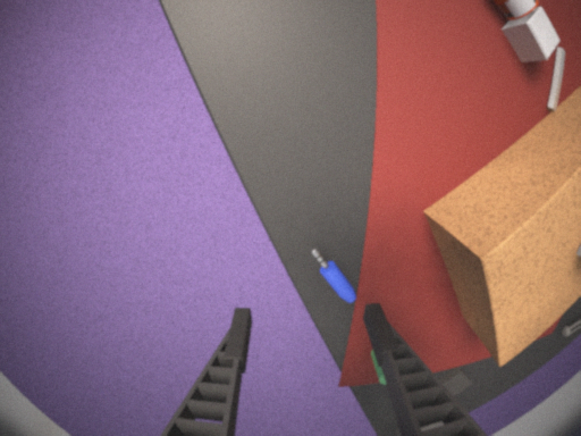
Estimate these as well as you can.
the cube @ [531, 38] to the box @ [518, 235] dist - 114 mm
less depth (the box @ [518, 235] vs point [338, 187]) - the box @ [518, 235]
more remote of point [39, 284] and the cube @ [531, 38] - point [39, 284]
point [417, 253] camera depth - 153 mm
point [149, 281] to point [300, 112] depth separation - 944 mm
the plug @ [335, 277] range from camera - 147 mm
measured depth of point [550, 76] - 110 mm
